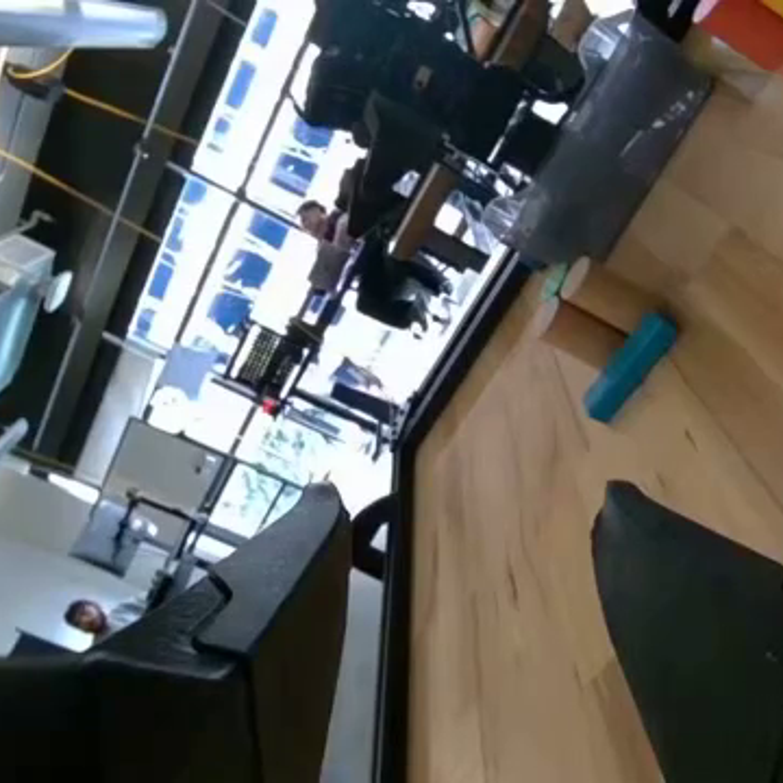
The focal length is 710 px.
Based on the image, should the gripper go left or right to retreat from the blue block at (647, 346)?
left

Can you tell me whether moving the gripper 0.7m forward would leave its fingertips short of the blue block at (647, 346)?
no

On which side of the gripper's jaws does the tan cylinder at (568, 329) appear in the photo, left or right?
right

